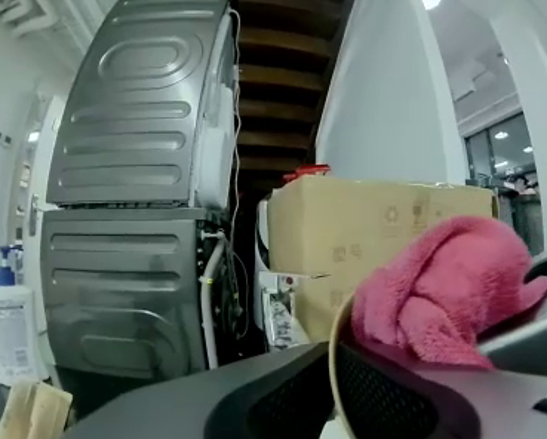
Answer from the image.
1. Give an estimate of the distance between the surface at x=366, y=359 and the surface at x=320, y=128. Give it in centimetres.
206.8
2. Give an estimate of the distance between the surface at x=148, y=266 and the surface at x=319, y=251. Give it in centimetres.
45.4
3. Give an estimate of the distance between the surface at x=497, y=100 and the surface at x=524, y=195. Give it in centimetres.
407.6
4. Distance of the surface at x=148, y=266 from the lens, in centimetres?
56.9
